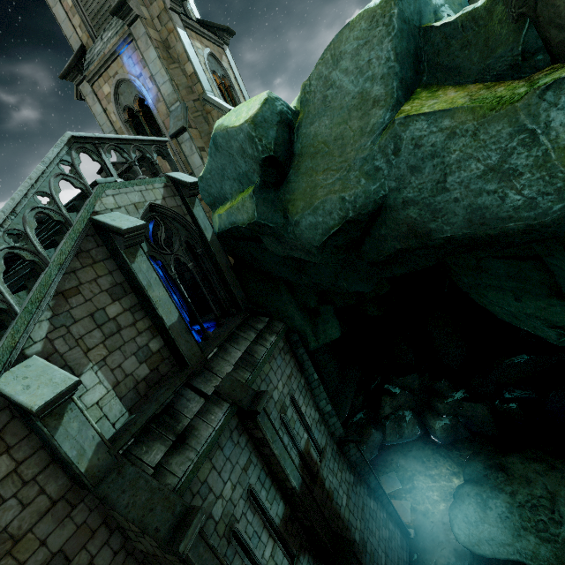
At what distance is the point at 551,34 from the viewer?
10.2ft

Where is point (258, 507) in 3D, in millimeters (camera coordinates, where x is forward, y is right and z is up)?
(8023, -690, -6381)

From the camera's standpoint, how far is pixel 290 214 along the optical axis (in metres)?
5.93

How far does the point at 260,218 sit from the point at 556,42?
464 centimetres

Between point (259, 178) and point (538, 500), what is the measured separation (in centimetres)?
1412

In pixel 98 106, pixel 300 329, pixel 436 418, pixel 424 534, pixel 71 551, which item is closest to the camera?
pixel 71 551

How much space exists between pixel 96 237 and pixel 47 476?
4.96 meters

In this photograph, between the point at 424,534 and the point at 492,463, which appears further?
the point at 424,534

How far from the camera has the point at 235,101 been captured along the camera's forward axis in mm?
15062

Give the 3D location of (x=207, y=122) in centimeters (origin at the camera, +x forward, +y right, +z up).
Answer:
(1286, -344, 729)

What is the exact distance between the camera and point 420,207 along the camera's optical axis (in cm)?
434

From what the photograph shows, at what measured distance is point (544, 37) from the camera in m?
3.19

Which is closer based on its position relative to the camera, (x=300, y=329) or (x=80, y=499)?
(x=80, y=499)

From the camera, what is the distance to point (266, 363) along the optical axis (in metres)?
9.73

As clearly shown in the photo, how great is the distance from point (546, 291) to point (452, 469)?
1499 cm

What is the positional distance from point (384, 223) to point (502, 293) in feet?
20.1

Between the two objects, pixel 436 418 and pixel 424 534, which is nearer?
pixel 424 534

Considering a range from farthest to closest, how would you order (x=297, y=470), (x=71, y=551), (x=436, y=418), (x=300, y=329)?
(x=436, y=418)
(x=300, y=329)
(x=297, y=470)
(x=71, y=551)

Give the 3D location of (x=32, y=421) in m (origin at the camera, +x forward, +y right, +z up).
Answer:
(4.85, -4.30, -2.39)

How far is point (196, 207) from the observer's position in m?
9.81

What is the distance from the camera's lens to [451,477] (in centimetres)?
1656

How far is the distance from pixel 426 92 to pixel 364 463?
47.9 feet

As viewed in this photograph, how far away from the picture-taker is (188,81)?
12.4 meters
